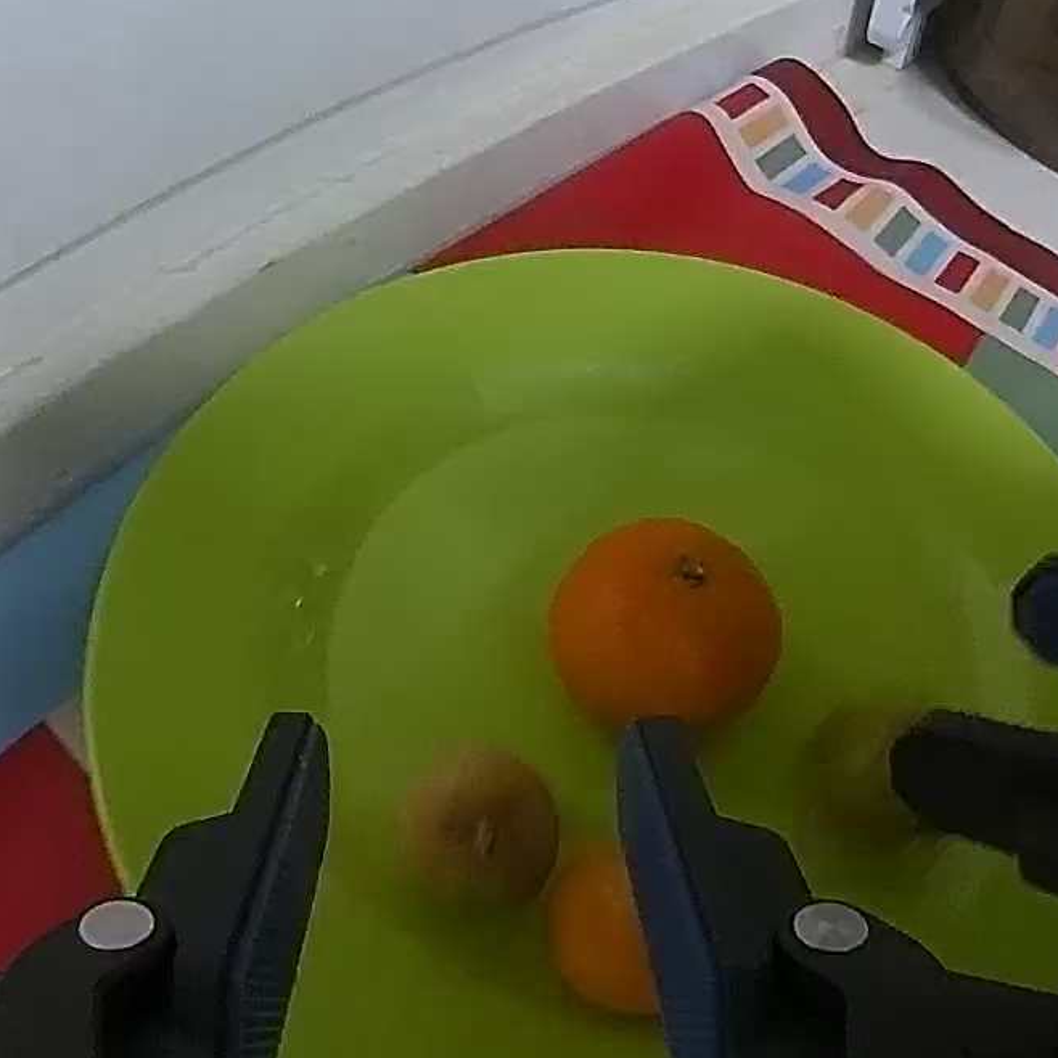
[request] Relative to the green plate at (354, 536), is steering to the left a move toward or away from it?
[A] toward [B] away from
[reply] A
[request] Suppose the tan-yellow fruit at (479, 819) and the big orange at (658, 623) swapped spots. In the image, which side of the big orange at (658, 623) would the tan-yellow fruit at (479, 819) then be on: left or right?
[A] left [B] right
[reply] B
